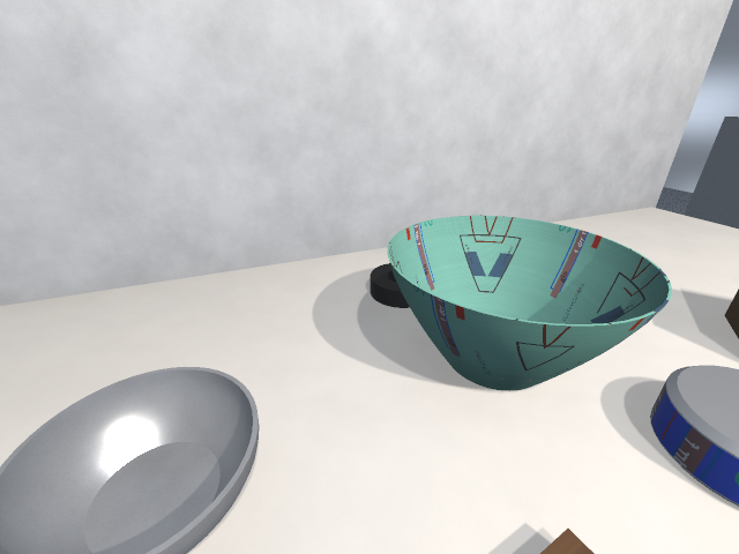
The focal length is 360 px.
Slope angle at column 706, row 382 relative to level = 0 degrees
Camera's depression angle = 27 degrees
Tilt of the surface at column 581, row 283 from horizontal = 62 degrees
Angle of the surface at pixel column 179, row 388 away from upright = 20 degrees
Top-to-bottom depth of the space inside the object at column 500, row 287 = 8 cm
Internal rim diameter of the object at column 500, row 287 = 17 cm
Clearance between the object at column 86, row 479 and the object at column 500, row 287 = 11 cm
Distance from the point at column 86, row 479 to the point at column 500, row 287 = 31 cm
